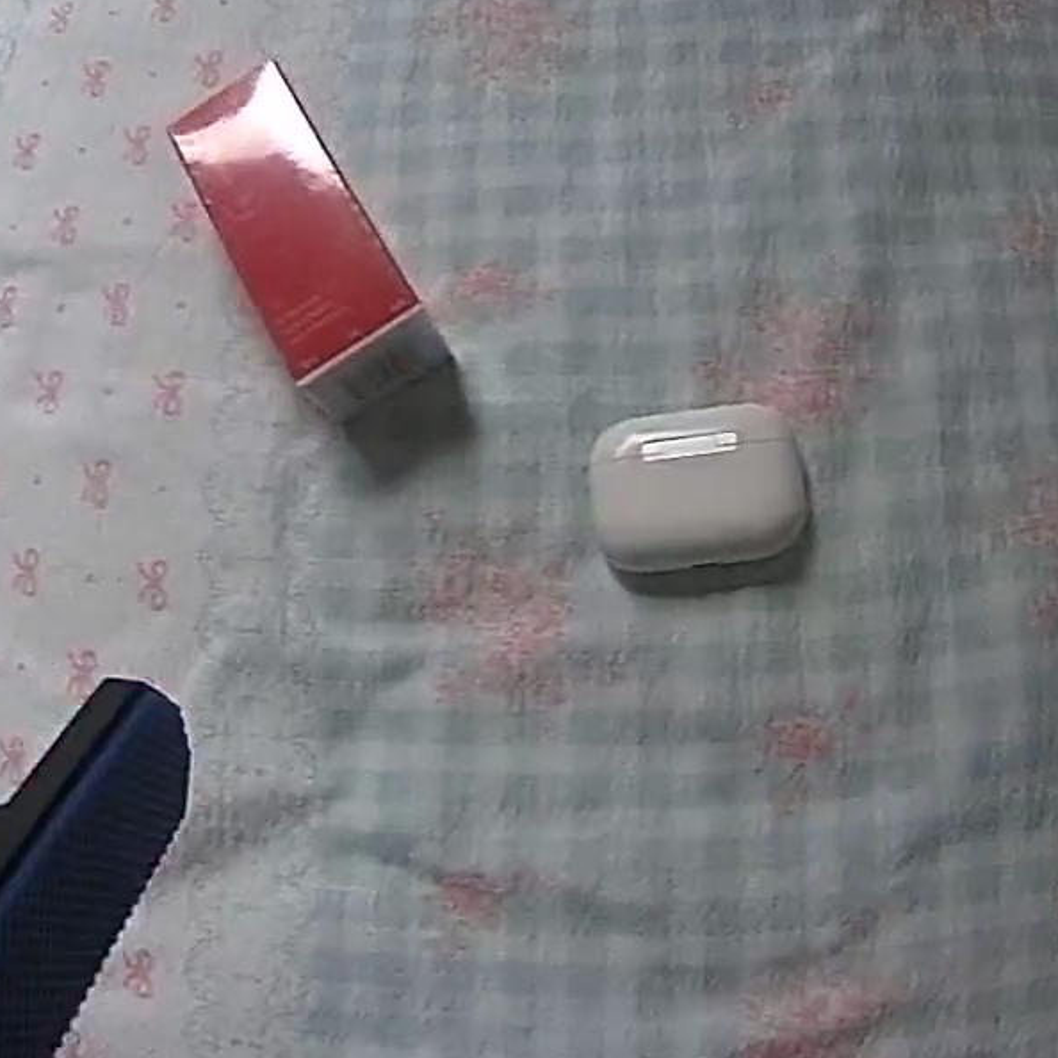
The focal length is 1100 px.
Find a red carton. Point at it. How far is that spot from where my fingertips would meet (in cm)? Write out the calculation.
Where the fingertips would meet: pixel (643, 684), depth: about 12.9 cm
Red carton: pixel (353, 335), depth: about 29.3 cm
Forward = object depth - fingertip depth = 29.3 - 12.9 = 16.4 cm
Right of the fingertips: about -7.8 cm
Down from the fingertips: about -5.0 cm
Distance = sqrt(forward^2 + right^2 + down^2) = sqrt(16.4^2 + (-7.8)^2 + (-5.0)^2) = 18.8 cm
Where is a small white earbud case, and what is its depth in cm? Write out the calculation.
Pixel: (690, 488)
Opposite edges: (591, 502), (803, 475)
Apparent size = sqrt((803 - 591)^2 + (502 - 475)^2) = 214 px
True size: about 5.8 cm
Distance from the camera = focal length * true size / apparent size = 1100 * 5.8 / 214 = 29.8 cm
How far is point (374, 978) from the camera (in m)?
0.27
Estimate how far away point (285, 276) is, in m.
0.30
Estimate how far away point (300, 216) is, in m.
0.30
